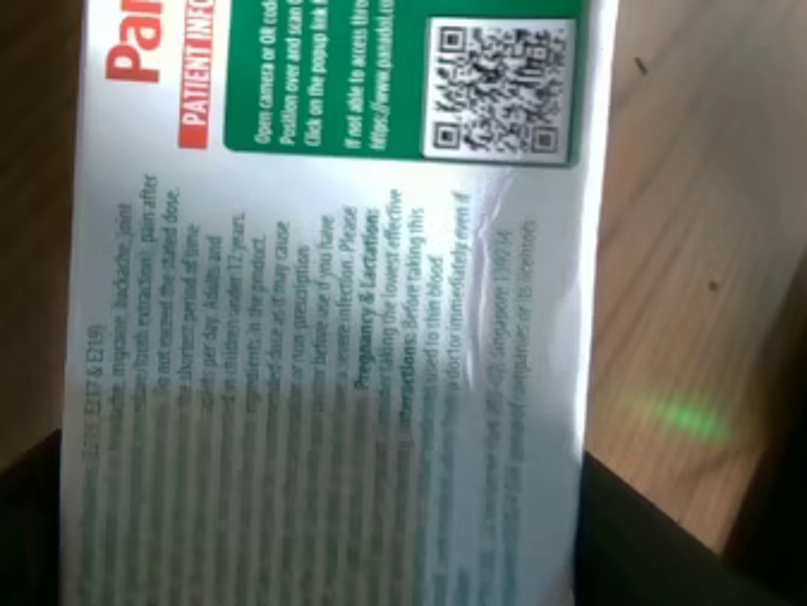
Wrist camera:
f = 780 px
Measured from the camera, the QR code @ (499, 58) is 7 cm away.
